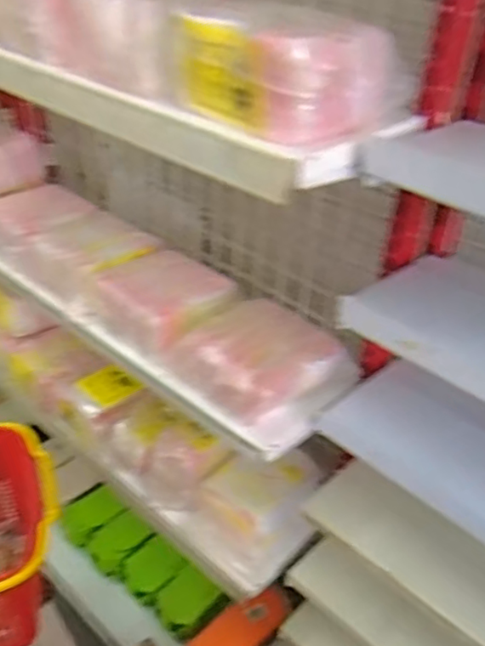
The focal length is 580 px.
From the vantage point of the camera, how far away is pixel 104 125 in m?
0.690

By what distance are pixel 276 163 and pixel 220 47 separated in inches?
4.49

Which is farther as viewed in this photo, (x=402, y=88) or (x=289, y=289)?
(x=289, y=289)

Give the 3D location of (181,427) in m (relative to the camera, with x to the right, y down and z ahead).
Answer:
(-0.106, 0.183, 1.014)

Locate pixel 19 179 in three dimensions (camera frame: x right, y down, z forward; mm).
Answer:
(-432, -275, 1168)

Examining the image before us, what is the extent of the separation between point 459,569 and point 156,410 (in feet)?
1.886

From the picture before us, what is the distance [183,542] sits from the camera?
1051 mm

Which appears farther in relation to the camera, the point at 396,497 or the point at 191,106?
the point at 396,497

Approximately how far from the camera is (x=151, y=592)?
1378 mm

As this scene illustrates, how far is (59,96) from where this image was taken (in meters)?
0.709

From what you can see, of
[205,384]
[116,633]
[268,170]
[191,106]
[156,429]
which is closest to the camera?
[268,170]

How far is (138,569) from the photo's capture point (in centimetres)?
140.4

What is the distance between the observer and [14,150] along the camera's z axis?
3.801 ft

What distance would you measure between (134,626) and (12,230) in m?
0.963

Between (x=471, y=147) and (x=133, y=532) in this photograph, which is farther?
(x=133, y=532)

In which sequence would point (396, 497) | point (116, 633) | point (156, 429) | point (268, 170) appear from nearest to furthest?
point (268, 170) → point (396, 497) → point (156, 429) → point (116, 633)

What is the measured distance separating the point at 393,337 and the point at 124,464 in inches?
26.12

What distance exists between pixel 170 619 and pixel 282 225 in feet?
3.211

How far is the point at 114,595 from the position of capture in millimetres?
1414

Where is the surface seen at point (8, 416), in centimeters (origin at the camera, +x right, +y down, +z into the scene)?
(-58.2, 23.4, 146.6)

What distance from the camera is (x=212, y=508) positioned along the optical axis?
980 mm

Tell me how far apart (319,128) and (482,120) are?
299mm

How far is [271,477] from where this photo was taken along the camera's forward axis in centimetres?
103.7
